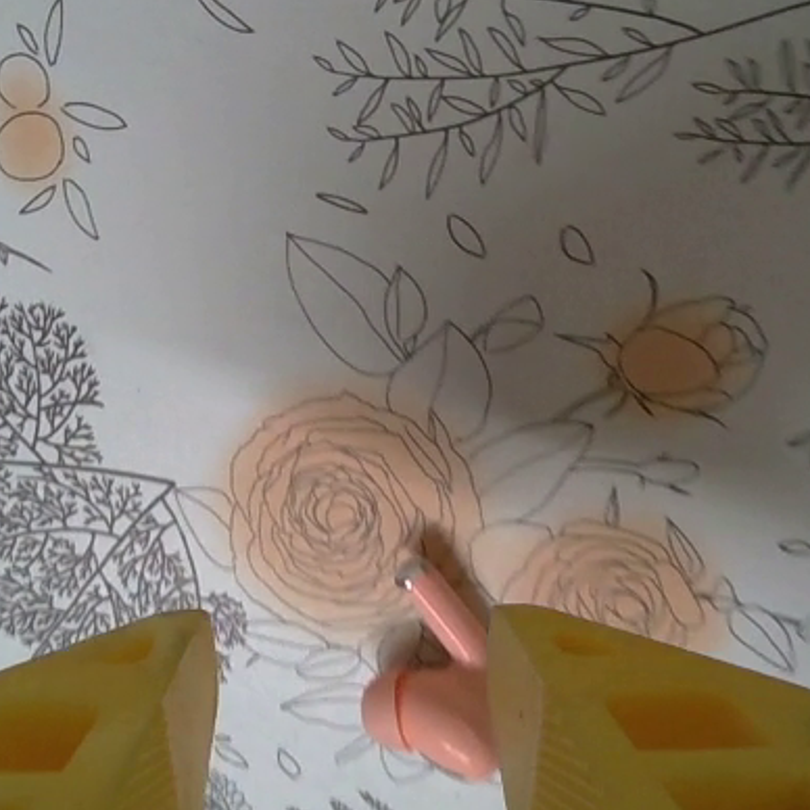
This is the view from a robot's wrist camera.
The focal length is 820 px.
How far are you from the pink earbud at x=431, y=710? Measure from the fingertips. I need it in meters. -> About 0.035 meters
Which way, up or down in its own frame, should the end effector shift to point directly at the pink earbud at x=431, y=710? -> Down
